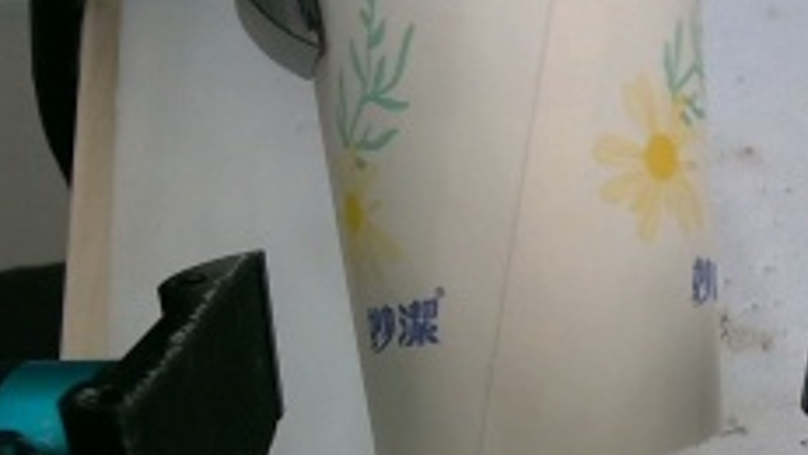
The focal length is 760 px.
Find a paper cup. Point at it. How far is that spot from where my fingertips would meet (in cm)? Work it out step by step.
Where the fingertips would meet: pixel (542, 396), depth: about 11.2 cm
Paper cup: pixel (512, 68), depth: about 9.1 cm
Ahead = object depth - fingertip depth = 9.1 - 11.2 = -2.1 cm
Right of the fingertips: about -0.5 cm
Down from the fingertips: about -4.1 cm
Straight-line distance = sqrt(ahead^2 + right^2 + down^2) = sqrt((-2.1)^2 + (-0.5)^2 + (-4.1)^2) = 4.6 cm
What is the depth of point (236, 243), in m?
0.227
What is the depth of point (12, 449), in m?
0.075
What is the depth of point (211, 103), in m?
0.256
